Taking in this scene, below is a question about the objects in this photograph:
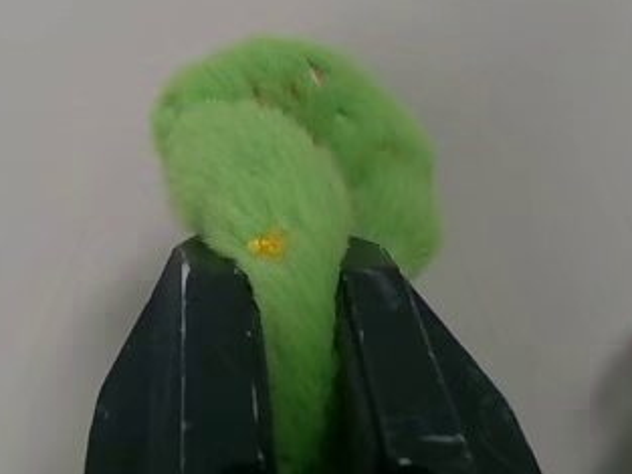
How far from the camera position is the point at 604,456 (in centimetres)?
14.1

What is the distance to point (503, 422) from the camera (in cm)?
7.1

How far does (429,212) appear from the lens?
11.0 centimetres

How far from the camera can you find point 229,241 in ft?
0.269

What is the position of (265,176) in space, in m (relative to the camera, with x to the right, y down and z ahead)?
(-0.006, -0.007, 0.088)

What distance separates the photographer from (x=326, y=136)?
0.107 meters

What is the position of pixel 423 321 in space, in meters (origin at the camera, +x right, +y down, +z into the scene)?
(0.010, 0.008, 0.077)

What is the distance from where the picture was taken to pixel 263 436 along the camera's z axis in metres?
0.064

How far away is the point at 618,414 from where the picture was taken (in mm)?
144

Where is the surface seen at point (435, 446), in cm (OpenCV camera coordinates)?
(0.9, 1.7, 6.7)

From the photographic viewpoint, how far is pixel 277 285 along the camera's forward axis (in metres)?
0.078

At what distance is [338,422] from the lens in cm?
7.5
